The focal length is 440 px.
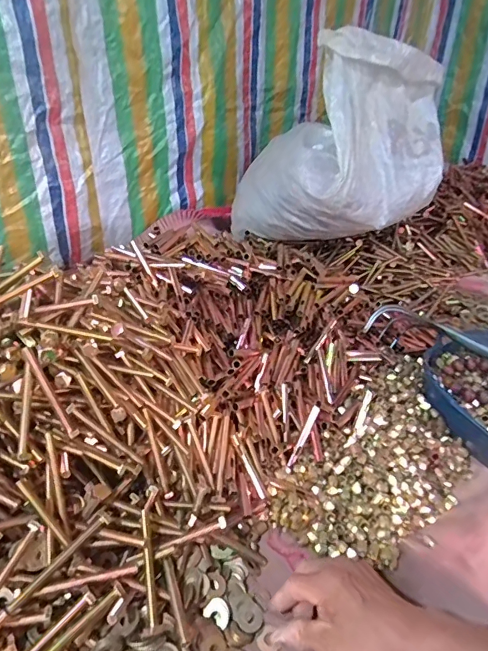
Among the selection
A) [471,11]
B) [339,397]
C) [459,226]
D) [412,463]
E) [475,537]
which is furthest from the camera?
[471,11]

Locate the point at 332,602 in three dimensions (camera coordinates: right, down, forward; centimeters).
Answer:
(7.5, 23.6, 37.4)

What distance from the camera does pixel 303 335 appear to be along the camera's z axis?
2.272ft

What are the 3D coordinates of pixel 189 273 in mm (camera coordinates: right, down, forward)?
(-86, -83, 698)

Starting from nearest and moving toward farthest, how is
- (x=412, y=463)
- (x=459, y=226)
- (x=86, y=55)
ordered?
(x=412, y=463), (x=86, y=55), (x=459, y=226)

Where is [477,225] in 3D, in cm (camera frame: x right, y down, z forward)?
(64.4, -27.6, 120.9)

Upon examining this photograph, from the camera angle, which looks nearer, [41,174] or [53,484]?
[53,484]

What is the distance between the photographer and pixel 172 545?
434 mm

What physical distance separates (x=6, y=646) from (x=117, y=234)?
88.6 centimetres

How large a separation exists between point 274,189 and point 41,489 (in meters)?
0.720

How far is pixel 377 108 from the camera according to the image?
868 mm

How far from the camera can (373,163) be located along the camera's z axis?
2.852ft

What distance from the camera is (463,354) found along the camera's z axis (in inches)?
26.28

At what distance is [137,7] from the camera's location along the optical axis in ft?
2.894

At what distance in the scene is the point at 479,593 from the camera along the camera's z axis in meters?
0.458

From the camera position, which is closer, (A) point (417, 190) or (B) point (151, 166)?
(A) point (417, 190)

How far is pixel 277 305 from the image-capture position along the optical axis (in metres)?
0.715

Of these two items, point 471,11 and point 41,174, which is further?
point 471,11

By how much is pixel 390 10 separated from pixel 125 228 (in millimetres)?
1063

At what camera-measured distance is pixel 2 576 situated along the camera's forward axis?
15.41 inches

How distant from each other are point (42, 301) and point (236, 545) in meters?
0.364

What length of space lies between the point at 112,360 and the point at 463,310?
728 mm

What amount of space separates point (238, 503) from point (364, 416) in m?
0.209
